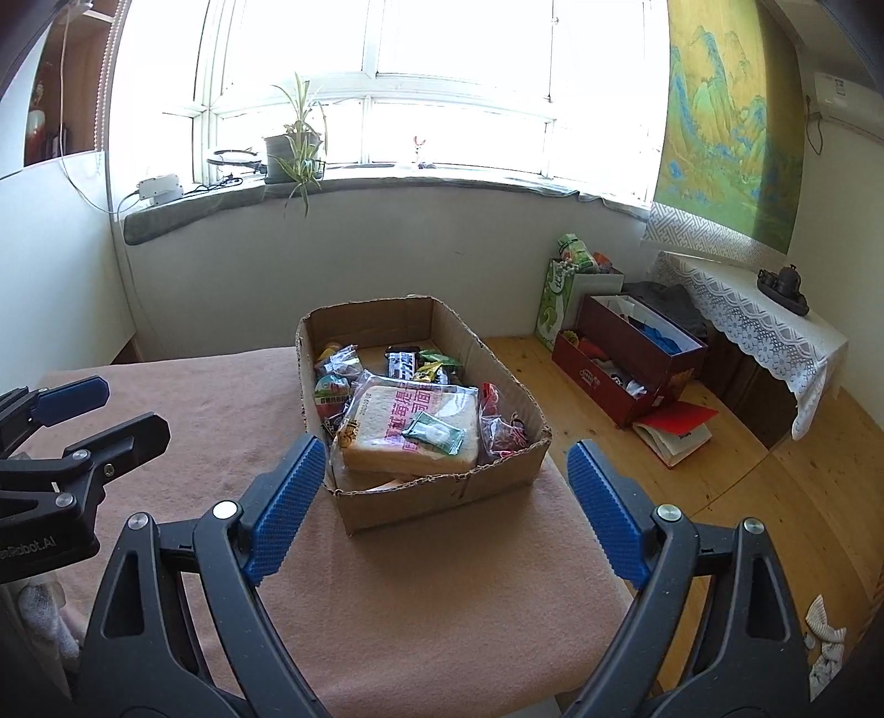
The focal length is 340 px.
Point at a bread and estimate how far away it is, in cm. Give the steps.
Position in the image: (373, 442)
Edge pixels: (340, 428), (478, 434)
Apparent size = √((478 - 340)² + (434 - 428)²) = 138 px
Real size ≈ 10.9 cm
Depth = focal length · real size / apparent size = 340 · 10.9 / 138 = 26.9 cm
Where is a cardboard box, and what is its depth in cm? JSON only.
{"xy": [563, 290], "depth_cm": 84.5}
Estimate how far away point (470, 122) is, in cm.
129.4
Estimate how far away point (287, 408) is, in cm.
32.4
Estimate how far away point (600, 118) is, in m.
1.373
